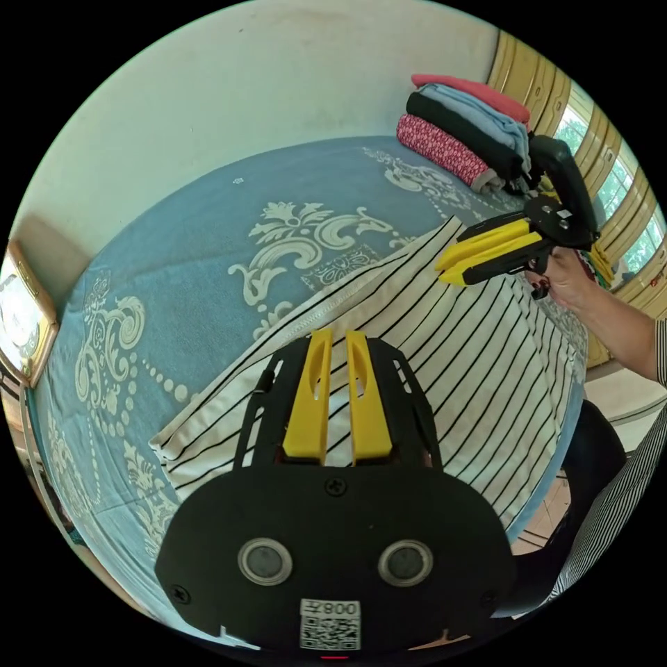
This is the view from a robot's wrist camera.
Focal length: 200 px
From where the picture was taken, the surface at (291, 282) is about 26.9 centimetres away.
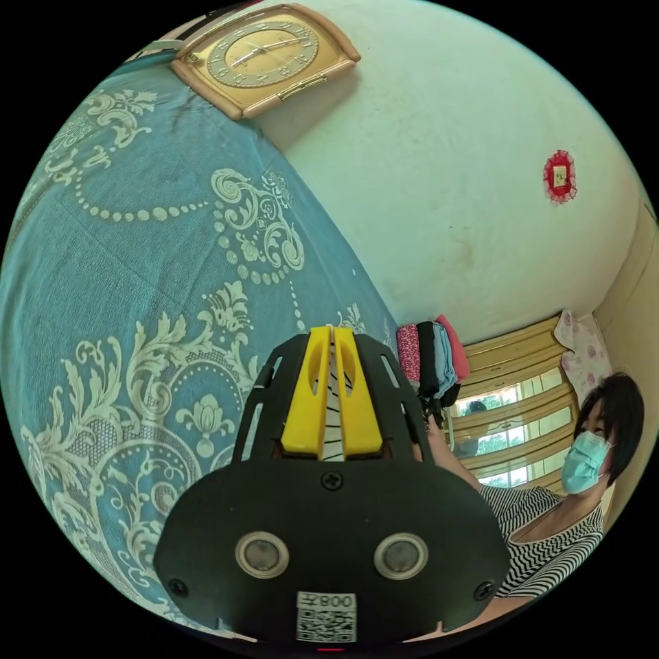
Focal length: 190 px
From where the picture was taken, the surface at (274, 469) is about 4.9 centimetres away.
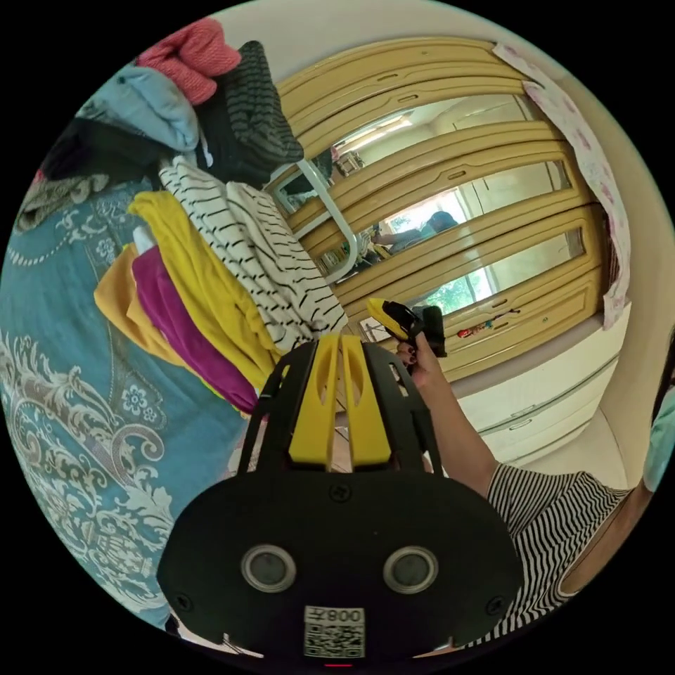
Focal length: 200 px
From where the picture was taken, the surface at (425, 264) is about 91.8 centimetres away.
